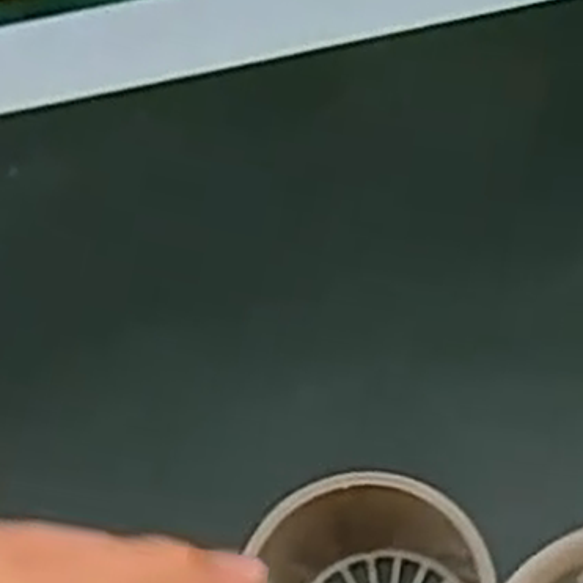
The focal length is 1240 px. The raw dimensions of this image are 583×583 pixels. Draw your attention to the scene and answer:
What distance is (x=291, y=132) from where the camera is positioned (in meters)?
0.418

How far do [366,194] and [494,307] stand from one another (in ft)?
0.196

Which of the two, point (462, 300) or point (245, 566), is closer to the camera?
point (245, 566)

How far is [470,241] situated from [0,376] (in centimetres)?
16.2

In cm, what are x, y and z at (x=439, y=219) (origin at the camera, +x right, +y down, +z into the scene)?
(5.1, -2.5, 42.9)

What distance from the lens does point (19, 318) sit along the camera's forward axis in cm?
39.9

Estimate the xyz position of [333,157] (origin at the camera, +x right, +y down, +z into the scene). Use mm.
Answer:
(15, -46, 422)

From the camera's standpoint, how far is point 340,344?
426mm

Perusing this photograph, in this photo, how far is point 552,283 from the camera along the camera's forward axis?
1.415 ft

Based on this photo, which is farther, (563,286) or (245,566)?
(563,286)

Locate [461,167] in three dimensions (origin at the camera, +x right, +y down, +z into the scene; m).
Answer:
(0.059, -0.043, 0.429)

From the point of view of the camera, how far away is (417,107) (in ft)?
1.396

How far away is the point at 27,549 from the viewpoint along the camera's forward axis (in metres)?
0.204

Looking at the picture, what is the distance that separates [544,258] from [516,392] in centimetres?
4.8

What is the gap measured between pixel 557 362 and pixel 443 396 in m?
0.042

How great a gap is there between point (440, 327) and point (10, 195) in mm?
150

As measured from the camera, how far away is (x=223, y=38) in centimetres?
41.5

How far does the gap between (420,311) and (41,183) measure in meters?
0.133

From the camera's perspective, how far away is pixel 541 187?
0.430 m

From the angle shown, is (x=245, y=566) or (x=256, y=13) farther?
(x=256, y=13)

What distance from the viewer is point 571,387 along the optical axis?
16.86 inches
